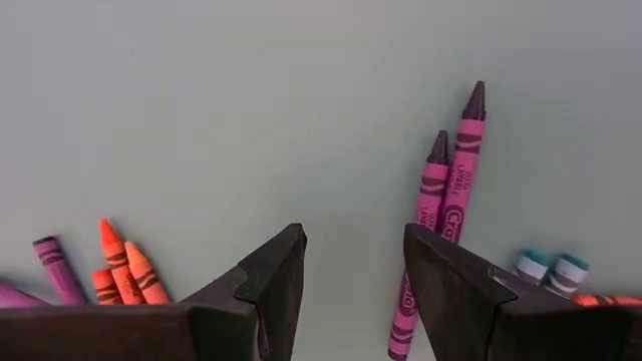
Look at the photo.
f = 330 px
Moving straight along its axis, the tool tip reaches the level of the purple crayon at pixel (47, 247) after four centimetres.
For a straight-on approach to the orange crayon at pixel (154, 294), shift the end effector nine centimetres left and four centimetres down.
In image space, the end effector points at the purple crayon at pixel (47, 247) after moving down.
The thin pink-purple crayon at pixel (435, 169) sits twelve centimetres from the camera.
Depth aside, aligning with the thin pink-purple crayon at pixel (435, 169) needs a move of three centimetres right and two centimetres up.
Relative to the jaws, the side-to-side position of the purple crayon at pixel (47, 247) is fifteen centimetres left.
